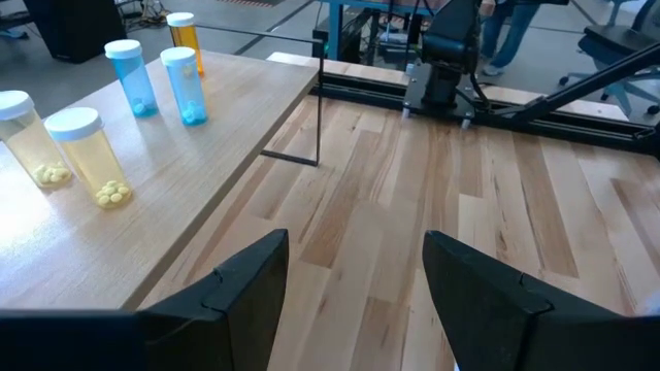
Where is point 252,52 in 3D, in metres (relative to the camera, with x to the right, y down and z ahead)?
(-0.693, -1.180, 2.880)

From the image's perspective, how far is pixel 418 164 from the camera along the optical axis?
0.506 meters

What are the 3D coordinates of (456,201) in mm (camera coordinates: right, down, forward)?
(167, 18, 448)

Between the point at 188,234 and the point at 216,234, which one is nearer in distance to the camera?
the point at 188,234

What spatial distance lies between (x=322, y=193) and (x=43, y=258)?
305 mm

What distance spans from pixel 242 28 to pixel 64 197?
3.511 m

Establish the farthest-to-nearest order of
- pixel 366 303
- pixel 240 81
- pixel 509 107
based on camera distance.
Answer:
1. pixel 509 107
2. pixel 240 81
3. pixel 366 303

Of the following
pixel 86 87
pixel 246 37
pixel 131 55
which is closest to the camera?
pixel 131 55

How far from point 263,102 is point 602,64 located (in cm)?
282.2

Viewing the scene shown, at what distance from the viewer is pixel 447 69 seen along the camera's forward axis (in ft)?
1.839

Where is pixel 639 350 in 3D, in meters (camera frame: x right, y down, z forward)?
(0.038, 0.020, 0.041)

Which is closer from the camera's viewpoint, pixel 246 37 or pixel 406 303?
pixel 406 303

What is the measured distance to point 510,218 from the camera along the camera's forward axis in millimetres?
428

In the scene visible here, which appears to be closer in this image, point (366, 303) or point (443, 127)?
point (366, 303)

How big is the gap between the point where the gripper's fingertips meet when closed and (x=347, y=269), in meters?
0.262

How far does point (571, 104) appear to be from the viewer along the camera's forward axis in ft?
2.136

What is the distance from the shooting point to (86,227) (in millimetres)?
206

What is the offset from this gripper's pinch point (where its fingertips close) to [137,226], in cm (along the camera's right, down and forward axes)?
(-13.2, 0.5, 9.9)

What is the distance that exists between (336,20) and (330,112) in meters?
1.137

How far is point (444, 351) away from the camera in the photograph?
0.983ft

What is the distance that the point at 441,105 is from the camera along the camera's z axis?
595mm

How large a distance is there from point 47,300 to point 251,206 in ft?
0.867

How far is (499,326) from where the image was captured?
6.7 centimetres

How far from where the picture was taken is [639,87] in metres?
2.431

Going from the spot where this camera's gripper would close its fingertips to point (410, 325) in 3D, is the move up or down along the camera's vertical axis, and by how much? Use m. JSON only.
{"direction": "down", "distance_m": 0.112}

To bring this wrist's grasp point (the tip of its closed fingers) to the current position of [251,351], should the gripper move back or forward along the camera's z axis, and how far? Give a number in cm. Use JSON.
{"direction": "back", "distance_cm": 3.9}

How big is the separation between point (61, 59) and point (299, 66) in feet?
10.634
